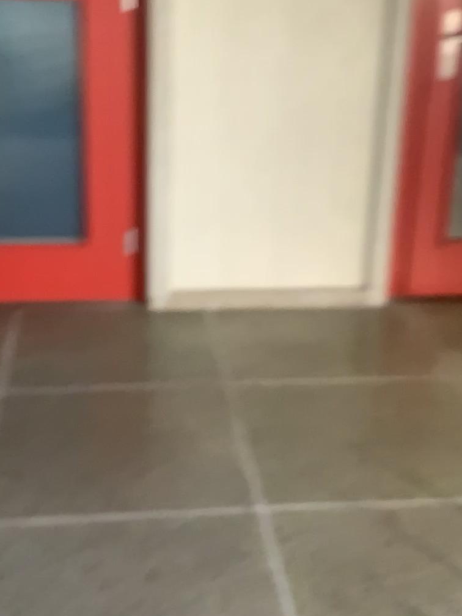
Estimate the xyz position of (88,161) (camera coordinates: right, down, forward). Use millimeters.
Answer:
(-503, -517, 3488)

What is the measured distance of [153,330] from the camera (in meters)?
3.45

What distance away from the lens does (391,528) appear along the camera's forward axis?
2.42 meters

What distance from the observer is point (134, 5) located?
3.33 metres

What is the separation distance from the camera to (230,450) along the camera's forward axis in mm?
2728

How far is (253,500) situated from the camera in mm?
2517

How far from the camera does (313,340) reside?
3.42 metres

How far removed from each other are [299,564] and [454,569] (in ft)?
1.16

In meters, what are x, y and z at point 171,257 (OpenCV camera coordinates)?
(-0.22, -0.18, 3.60)

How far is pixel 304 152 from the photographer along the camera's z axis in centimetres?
352

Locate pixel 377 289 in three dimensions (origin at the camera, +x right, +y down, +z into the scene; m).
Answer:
(0.56, -0.07, 3.77)

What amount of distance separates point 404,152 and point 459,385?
0.96m

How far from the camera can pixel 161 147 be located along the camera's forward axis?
3.44 metres

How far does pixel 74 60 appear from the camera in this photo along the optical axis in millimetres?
3359
